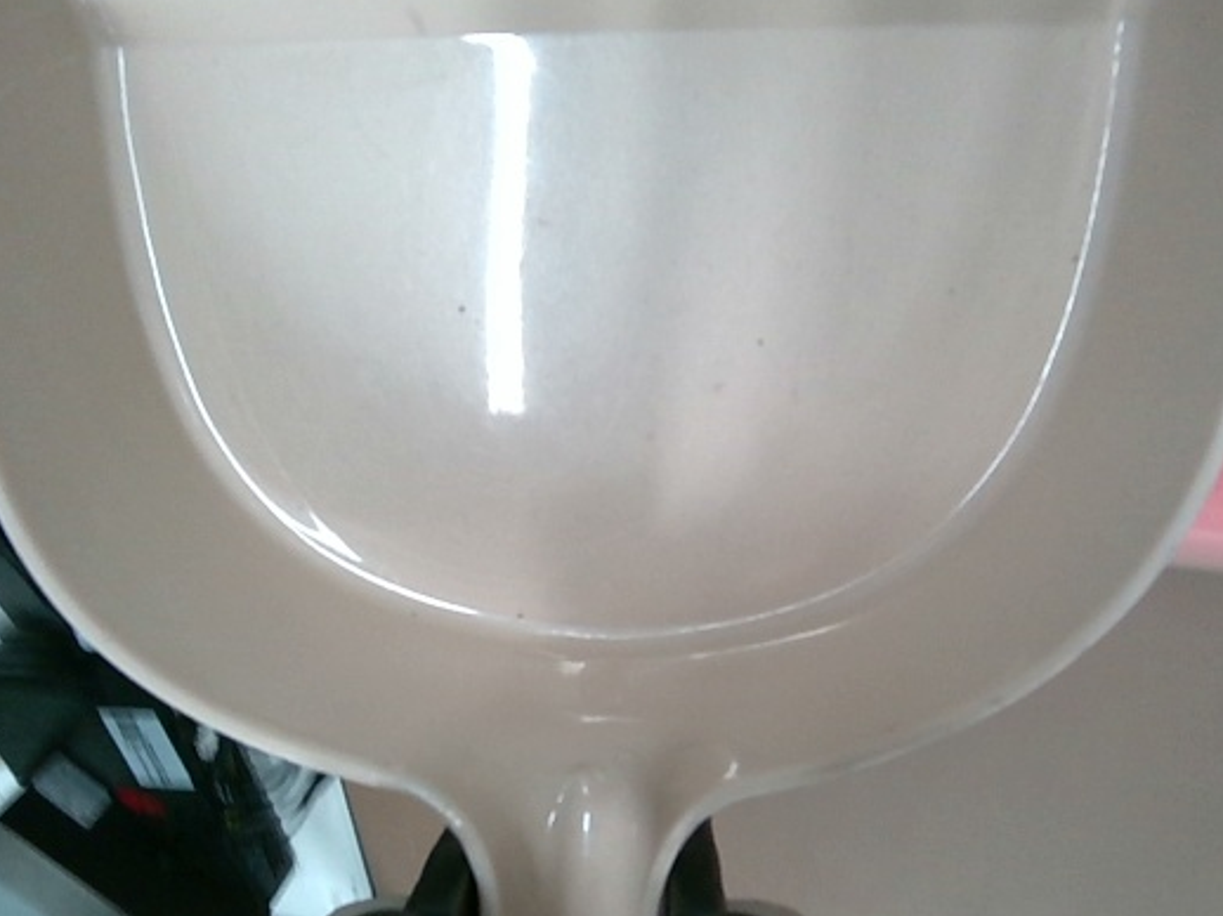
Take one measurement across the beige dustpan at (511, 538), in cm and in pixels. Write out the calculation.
Real size ≈ 19.0 cm
Endpoints: (15, 538), (1176, 538)
Size in the image = 1176 − 15 = 1161 px
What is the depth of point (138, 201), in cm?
19.6
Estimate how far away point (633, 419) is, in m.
0.20
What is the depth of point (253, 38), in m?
0.19
